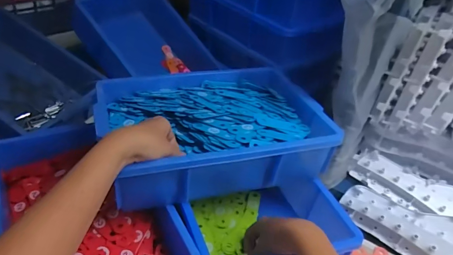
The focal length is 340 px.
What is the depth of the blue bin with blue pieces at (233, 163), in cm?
59.0
